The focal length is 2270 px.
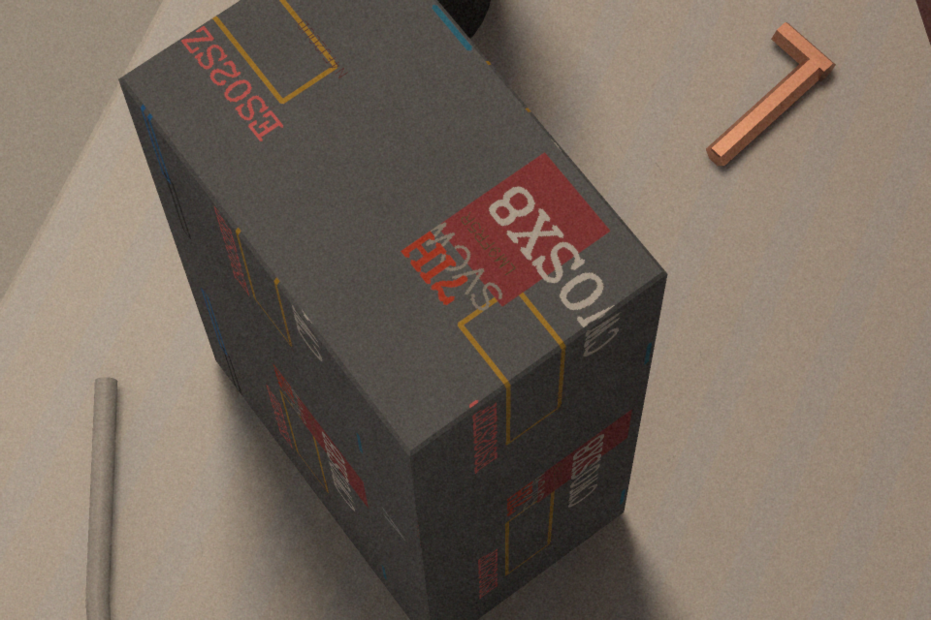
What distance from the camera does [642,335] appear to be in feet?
1.56

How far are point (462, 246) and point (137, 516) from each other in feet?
0.64

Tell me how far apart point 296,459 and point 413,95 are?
16.7 centimetres

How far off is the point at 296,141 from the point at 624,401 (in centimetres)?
10.2

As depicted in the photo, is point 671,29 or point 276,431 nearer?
point 276,431

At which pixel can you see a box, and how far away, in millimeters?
(405,286), 450 millimeters

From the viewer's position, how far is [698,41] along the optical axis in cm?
66.3

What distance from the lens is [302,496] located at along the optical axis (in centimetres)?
61.5

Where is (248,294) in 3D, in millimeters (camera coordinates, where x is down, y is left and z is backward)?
(-3, 47, -493)

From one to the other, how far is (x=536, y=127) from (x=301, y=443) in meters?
0.14

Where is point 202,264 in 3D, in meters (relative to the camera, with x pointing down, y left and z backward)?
(-0.011, 0.062, -0.531)

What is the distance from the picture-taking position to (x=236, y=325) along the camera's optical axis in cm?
54.4

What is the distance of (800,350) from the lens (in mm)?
628

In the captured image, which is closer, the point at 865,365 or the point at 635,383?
the point at 635,383

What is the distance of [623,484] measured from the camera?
58.3cm

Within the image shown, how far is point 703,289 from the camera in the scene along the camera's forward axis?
63.5cm

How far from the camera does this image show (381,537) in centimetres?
54.9

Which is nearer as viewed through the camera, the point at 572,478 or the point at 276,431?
the point at 572,478
